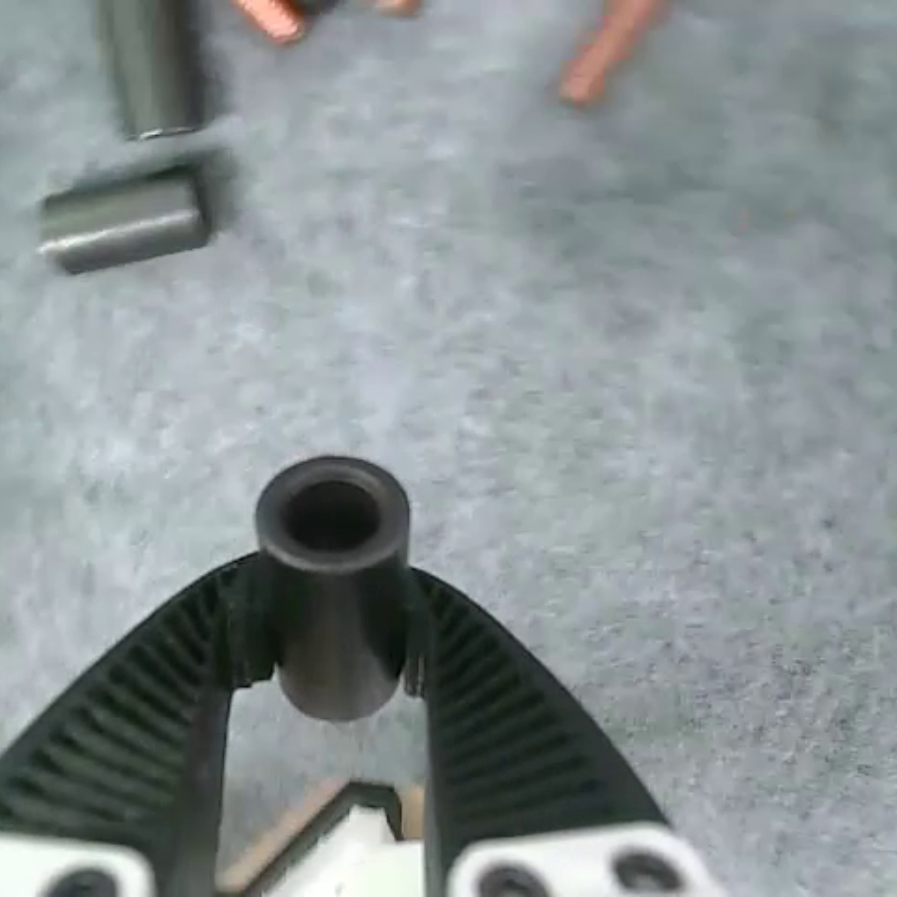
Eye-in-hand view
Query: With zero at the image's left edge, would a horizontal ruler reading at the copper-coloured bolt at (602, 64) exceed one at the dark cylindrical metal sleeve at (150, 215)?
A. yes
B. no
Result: A
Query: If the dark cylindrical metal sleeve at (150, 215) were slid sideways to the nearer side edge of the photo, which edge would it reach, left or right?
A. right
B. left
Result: B
